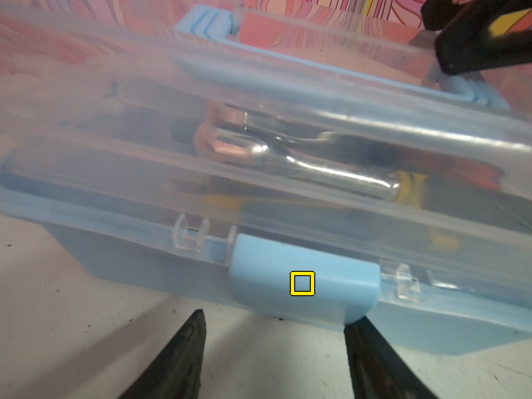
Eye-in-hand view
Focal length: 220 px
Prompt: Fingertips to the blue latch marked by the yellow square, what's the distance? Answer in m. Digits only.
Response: 0.040

